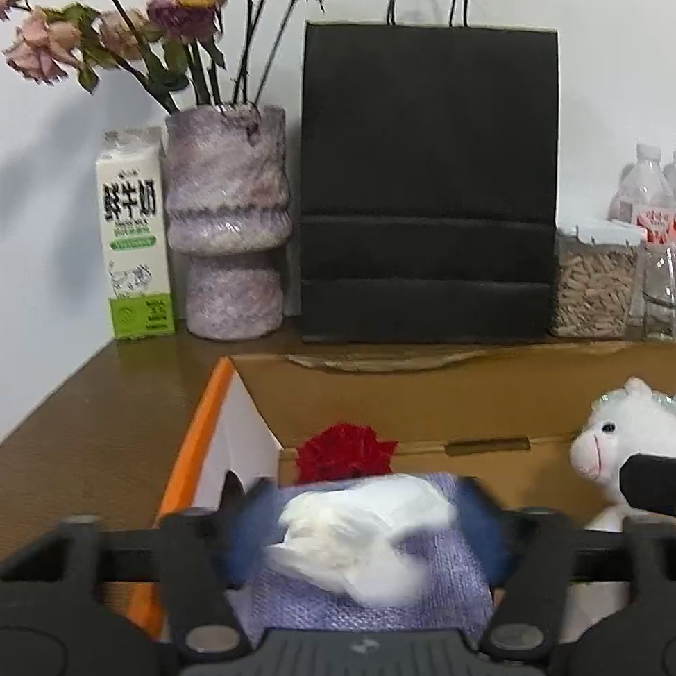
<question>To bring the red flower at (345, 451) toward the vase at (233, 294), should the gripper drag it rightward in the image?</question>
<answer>no</answer>
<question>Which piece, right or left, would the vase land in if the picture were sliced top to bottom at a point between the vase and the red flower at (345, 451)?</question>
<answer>left</answer>
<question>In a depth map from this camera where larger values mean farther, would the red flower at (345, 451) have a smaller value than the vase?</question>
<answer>yes</answer>
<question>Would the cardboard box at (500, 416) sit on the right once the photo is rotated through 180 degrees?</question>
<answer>no</answer>
